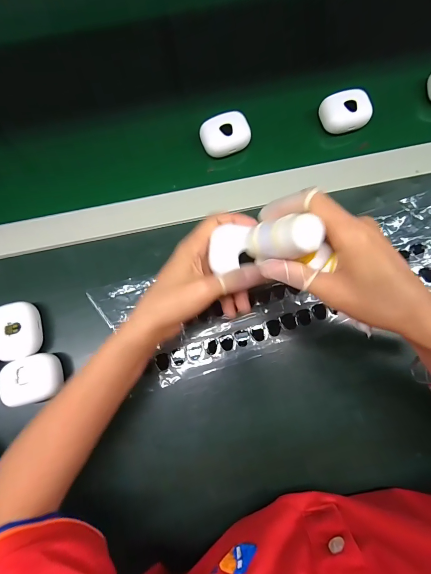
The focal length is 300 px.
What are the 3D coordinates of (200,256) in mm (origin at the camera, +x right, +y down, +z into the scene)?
(-12, -25, 239)

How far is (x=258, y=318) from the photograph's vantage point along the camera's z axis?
329mm

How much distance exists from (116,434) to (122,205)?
0.254 meters

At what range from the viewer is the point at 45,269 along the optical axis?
0.353 meters

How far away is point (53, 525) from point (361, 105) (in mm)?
511

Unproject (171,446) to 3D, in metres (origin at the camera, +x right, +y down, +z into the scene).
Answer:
(-0.044, 0.161, 0.299)

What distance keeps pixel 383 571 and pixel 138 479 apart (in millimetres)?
204

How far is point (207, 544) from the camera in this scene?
0.266m

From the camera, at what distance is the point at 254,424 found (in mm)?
309

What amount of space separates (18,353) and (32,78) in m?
0.723

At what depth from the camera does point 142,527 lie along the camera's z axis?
10.54 inches

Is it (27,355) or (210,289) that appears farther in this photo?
(27,355)

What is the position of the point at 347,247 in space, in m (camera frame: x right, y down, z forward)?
(0.083, -0.025, 0.186)

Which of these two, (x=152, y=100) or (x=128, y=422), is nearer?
(x=128, y=422)

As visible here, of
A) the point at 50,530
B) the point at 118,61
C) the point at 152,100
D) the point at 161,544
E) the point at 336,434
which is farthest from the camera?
the point at 152,100

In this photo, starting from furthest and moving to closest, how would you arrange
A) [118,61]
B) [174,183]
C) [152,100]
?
[174,183] → [152,100] → [118,61]

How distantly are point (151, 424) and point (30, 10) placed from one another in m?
0.873

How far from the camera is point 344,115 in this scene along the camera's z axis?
35.9 centimetres

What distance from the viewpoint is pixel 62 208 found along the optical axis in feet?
2.813

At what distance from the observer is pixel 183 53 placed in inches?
31.88

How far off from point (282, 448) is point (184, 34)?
96.7cm

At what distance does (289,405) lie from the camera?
31.4 centimetres

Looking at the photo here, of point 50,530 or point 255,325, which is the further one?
point 255,325
